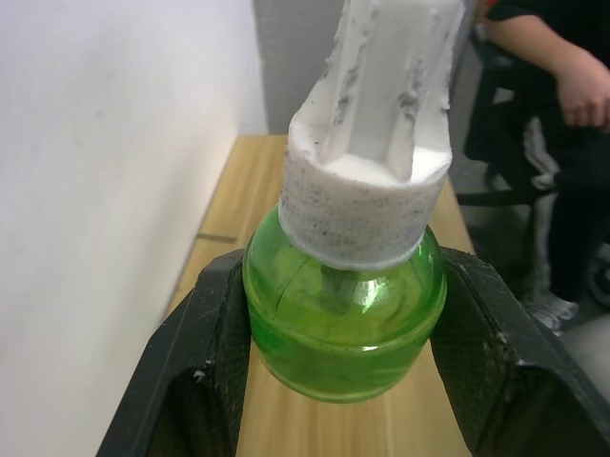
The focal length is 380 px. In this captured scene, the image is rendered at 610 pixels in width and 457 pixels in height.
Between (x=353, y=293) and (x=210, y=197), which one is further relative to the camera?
(x=210, y=197)

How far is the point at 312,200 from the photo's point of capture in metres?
0.057

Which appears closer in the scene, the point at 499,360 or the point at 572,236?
the point at 499,360

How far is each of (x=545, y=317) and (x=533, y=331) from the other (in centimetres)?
109.8

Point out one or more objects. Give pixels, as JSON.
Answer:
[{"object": "seated person", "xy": [558, 90]}]

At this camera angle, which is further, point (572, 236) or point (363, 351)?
point (572, 236)

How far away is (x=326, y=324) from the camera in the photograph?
0.213 ft

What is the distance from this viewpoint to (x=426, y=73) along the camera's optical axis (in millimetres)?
52

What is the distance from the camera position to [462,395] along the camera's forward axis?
2.75 inches

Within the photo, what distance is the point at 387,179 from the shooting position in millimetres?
53

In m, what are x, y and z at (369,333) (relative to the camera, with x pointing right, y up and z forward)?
(0.011, -0.019, 0.065)

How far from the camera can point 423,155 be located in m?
0.056

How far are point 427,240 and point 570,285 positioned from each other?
3.441ft

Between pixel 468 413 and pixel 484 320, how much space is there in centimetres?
1.9

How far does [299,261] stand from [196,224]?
400mm

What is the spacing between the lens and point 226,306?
6.5 cm

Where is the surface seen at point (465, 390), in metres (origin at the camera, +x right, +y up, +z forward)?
(0.030, -0.030, 0.069)

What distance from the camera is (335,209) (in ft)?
0.182
